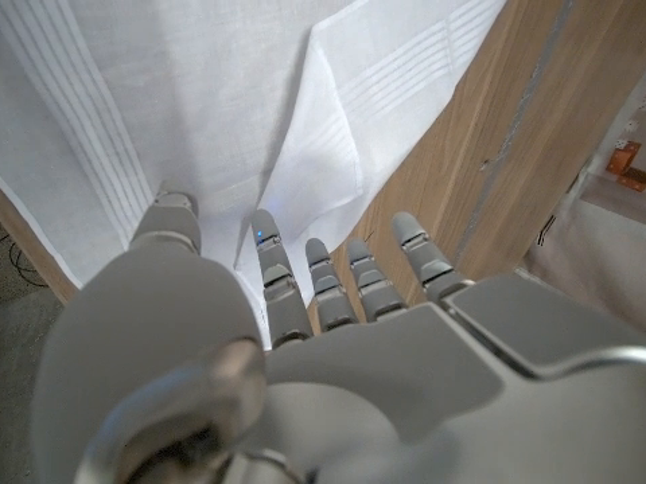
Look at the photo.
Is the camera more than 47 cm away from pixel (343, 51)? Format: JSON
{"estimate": false}

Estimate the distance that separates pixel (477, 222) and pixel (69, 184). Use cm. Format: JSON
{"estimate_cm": 48.4}

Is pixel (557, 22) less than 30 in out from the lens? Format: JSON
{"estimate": true}

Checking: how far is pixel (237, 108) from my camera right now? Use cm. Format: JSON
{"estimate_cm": 18.0}

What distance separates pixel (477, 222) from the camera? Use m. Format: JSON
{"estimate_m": 0.474}

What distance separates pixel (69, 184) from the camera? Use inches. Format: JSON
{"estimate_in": 5.7}

